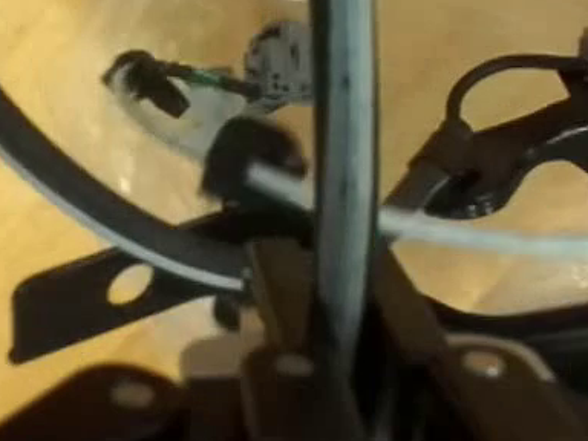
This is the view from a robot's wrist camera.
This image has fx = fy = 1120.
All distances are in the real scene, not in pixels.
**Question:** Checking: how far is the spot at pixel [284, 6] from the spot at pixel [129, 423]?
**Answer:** approx. 344 mm

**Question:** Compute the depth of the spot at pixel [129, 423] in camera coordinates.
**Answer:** approx. 113 mm

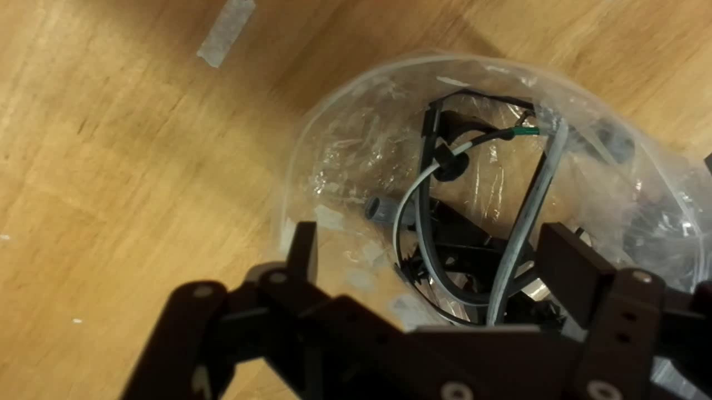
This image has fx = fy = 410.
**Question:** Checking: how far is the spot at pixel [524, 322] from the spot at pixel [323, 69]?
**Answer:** approx. 232 mm

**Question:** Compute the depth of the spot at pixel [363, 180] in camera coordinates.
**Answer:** approx. 276 mm

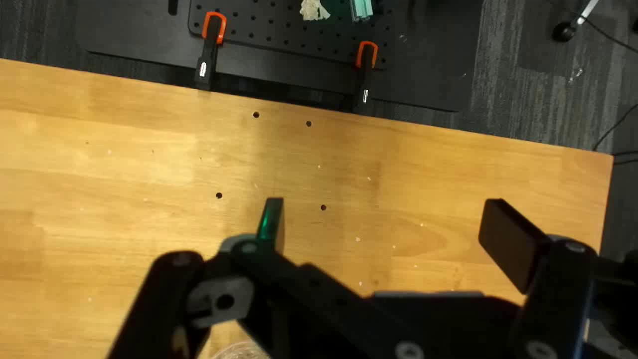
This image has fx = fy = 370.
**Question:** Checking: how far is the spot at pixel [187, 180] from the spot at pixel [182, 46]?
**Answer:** approx. 205 mm

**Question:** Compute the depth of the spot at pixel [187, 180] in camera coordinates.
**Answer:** approx. 552 mm

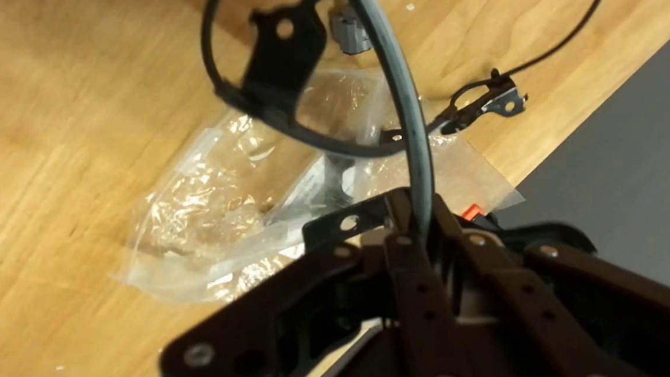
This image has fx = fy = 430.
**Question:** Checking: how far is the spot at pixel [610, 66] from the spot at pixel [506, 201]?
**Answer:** approx. 167 mm

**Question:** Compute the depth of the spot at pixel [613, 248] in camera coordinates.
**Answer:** approx. 597 mm

